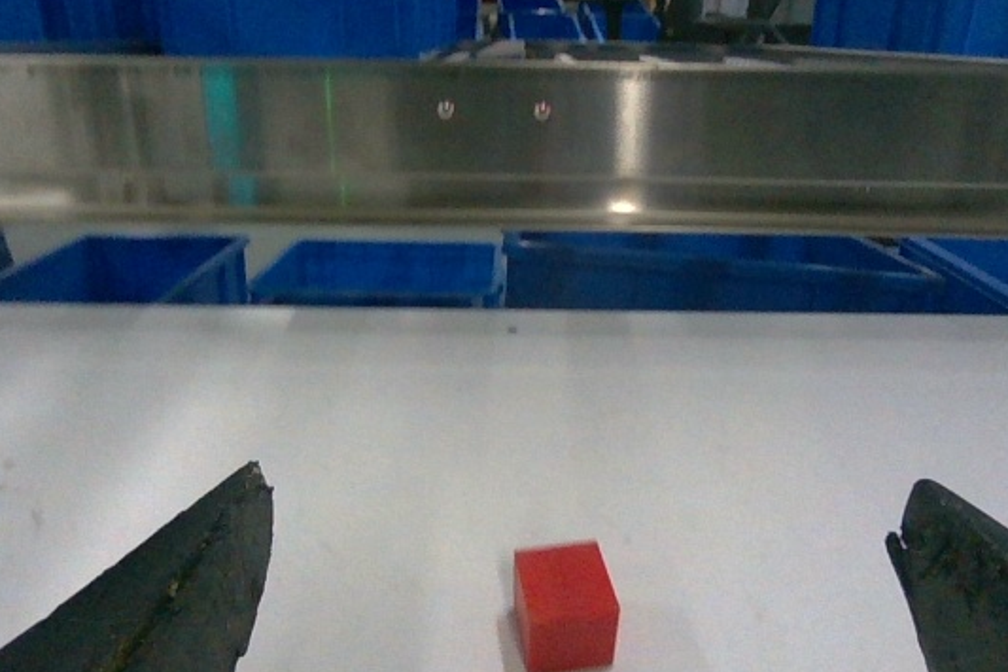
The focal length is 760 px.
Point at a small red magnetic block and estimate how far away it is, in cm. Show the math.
Location: (568, 606)
Edges: (558, 545), (575, 671)
Apparent size = sqrt((575 - 558)**2 + (671 - 545)**2) = 127 px
True size ~ 4.9 cm
Distance = focal length * true size / apparent size = 760 * 4.9 / 127 = 29.3 cm
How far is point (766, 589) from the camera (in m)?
0.339
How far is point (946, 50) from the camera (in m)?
0.899
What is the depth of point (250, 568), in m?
0.092
